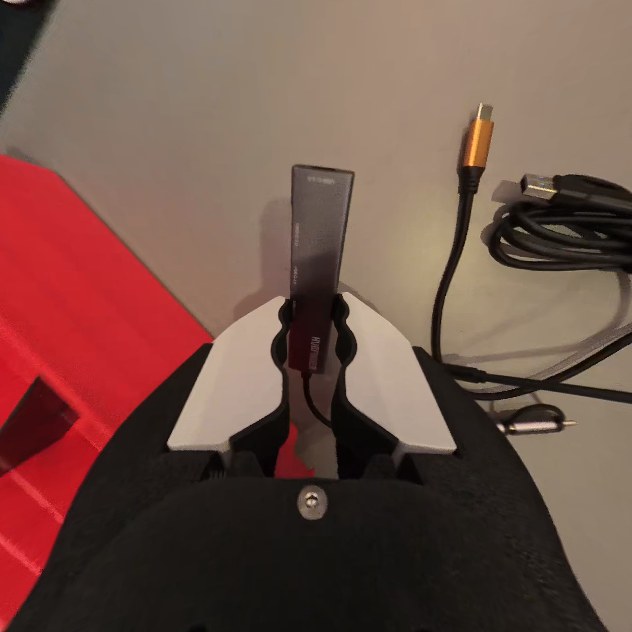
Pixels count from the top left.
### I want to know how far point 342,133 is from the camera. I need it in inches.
5.9 in.

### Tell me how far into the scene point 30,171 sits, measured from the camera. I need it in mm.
Close to 169 mm.

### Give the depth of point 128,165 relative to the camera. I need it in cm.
Its depth is about 18.1 cm.

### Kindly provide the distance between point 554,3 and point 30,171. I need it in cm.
Roughly 29.7 cm in a straight line.

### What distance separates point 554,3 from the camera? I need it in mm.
About 119 mm.

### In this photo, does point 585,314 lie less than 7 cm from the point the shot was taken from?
Nope

